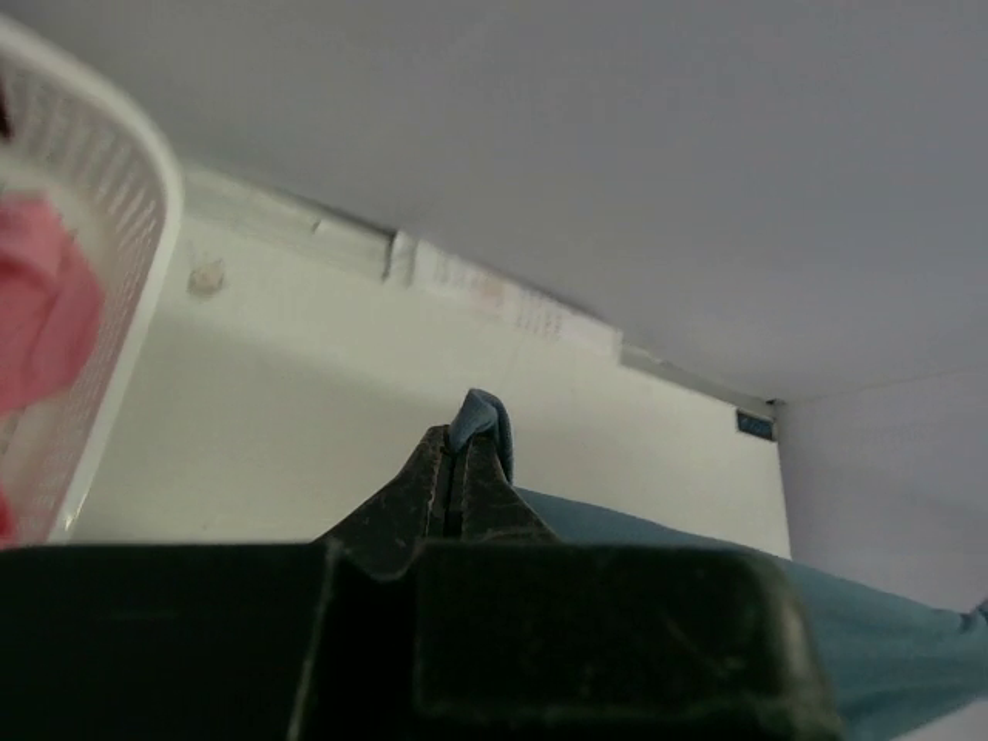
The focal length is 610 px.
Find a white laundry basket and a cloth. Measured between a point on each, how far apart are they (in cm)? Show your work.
White laundry basket: pixel (84, 147), depth ~ 35.3 cm
Cloth: pixel (50, 286), depth ~ 35.0 cm
Gap across the image ~ 8.4 cm
Depth gap = 35.3 - 35.0 = 0.3 cm
Distance = sqrt(gap across the image**2 + depth gap**2) = sqrt(8.4**2 + 0.3**2) = 8.4 cm
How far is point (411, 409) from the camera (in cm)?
52.0
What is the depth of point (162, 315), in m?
0.410
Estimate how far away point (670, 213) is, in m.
0.518
